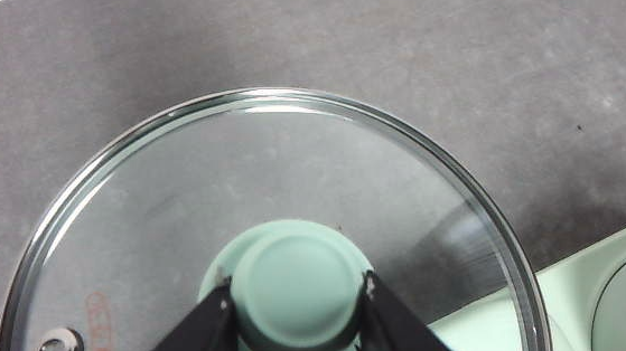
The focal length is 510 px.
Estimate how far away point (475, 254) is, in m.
0.164
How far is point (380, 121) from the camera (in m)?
0.175
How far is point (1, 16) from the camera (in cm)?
42.0
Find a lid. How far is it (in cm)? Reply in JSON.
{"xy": [169, 210], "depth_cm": 15.9}
